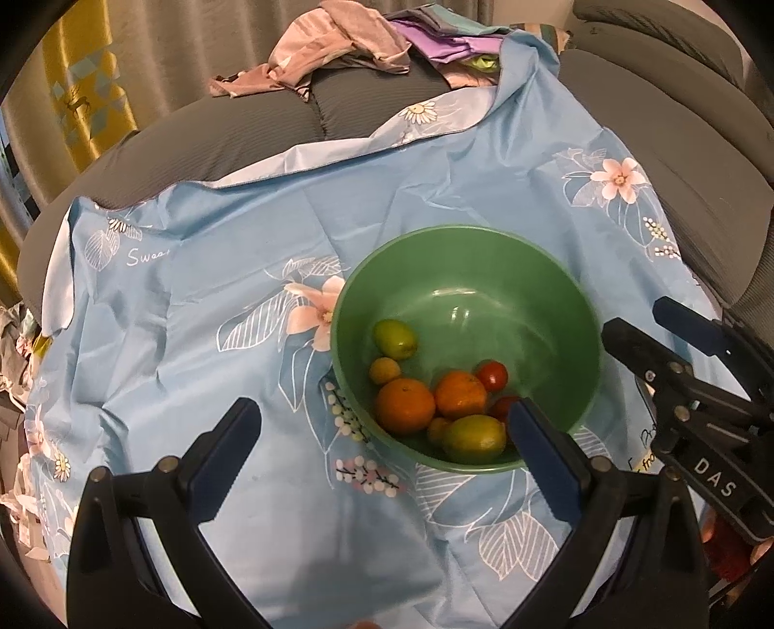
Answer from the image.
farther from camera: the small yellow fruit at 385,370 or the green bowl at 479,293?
green bowl
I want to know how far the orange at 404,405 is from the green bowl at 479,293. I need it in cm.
14.6
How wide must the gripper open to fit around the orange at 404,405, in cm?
4.5
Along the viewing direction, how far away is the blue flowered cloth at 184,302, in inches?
12.7
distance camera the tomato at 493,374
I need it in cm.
23.4
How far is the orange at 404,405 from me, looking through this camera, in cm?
20.8
